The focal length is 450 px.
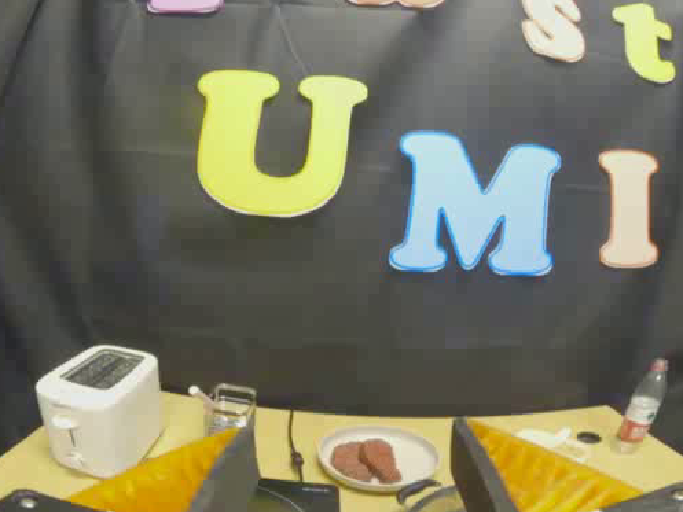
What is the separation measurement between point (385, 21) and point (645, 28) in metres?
0.78

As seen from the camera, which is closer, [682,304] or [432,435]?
[432,435]

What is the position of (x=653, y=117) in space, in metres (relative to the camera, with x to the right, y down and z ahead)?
(0.823, -0.397, 0.891)

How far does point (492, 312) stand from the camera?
3.066 ft

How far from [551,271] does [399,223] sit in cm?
38.1

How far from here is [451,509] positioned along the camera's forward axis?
0.54 metres

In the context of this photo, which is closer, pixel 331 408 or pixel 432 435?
pixel 432 435

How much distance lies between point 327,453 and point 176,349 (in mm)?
435

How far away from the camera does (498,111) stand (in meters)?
0.89

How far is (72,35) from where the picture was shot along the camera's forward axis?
0.83m

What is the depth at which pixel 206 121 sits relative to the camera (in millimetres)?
874

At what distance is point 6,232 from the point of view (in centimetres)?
86.8

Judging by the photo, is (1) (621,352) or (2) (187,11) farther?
(1) (621,352)

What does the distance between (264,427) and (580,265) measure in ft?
2.64

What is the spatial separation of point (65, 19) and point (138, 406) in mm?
1066

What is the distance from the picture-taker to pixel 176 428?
28.98 inches

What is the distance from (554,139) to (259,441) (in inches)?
37.84

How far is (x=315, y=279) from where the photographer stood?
0.92 meters

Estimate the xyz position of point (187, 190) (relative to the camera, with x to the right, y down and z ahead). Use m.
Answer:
(-0.330, -0.155, 0.889)

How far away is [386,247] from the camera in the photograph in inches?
36.04

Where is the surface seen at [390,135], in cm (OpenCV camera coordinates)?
(10.4, -28.9, 89.2)
